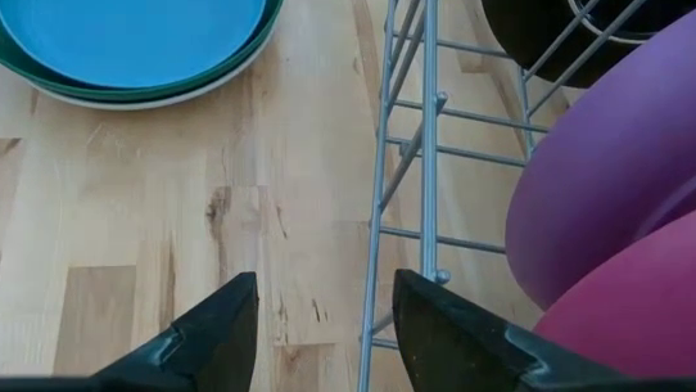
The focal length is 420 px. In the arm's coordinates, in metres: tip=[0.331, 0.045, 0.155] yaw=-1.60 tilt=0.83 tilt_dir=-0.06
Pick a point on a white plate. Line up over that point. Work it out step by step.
White plate: pixel (112, 107)
Going straight down, the gripper lands at: (299, 377)
Offset right in the picture ≈ -0.131 m
Offset up in the picture ≈ 0.173 m
Picture right, in the arm's axes = (cos(yaw), sin(yaw)) = (cos(-1.60), sin(-1.60)) = (-0.029, -1.000)
Picture up, in the arm's axes = (-sin(yaw), cos(yaw)) = (1.000, -0.029)
Move = offset right × picture right + offset up × picture up = -0.131 × (-0.029, -1.000) + 0.173 × (1.000, -0.029) = (0.177, 0.126) m
Goal = tip + move = (0.331, 0.045) + (0.177, 0.126) = (0.508, 0.171) m
Distance to move = √(0.177² + 0.126²) = 0.217 m
Lined up before the move (within 0.02 m)? 0.217 ≥ 0.02, so no
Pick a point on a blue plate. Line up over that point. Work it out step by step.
Blue plate: pixel (120, 40)
Going straight down, the gripper lands at: (299, 377)
Offset right in the picture ≈ -0.143 m
Offset up in the picture ≈ 0.252 m
Picture right, in the arm's axes = (cos(yaw), sin(yaw)) = (cos(-1.60), sin(-1.60)) = (-0.029, -1.000)
Picture up, in the arm's axes = (-sin(yaw), cos(yaw)) = (1.000, -0.029)
Move = offset right × picture right + offset up × picture up = -0.143 × (-0.029, -1.000) + 0.252 × (1.000, -0.029) = (0.256, 0.136) m
Goal = tip + move = (0.331, 0.045) + (0.256, 0.136) = (0.587, 0.181) m
Distance to move = √(0.256² + 0.136²) = 0.290 m
Lined up before the move (within 0.02 m)? 0.290 ≥ 0.02, so no
